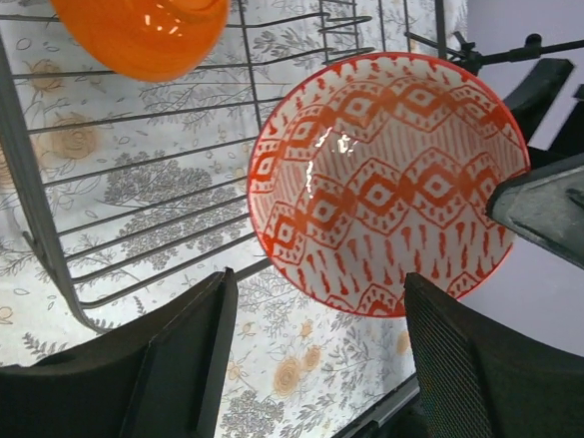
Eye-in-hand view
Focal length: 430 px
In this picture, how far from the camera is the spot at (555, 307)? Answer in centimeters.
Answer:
76.8cm
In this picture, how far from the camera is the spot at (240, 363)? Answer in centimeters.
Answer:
40.7cm
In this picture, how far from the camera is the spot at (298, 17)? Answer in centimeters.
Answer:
43.5cm
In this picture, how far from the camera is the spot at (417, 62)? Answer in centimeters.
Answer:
16.4cm
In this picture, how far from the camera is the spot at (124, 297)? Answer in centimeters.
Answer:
32.1cm
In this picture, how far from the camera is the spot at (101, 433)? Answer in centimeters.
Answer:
6.3cm
